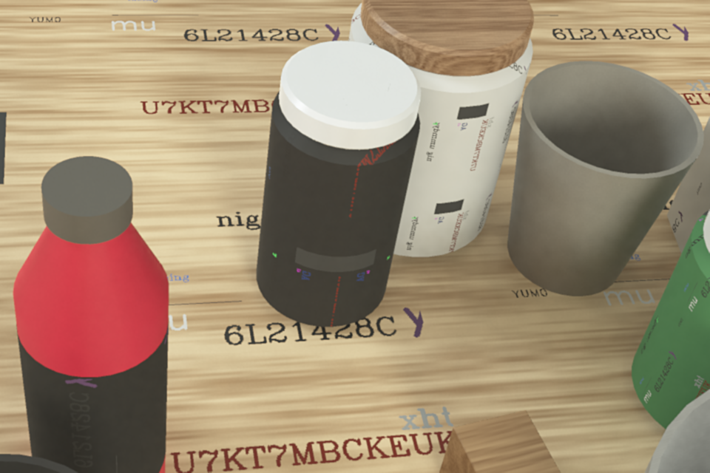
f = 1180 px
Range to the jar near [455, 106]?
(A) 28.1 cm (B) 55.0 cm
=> (B) 55.0 cm
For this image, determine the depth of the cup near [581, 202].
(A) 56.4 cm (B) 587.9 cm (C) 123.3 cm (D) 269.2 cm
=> (A) 56.4 cm
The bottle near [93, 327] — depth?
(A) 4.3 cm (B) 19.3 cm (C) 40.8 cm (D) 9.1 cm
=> (C) 40.8 cm
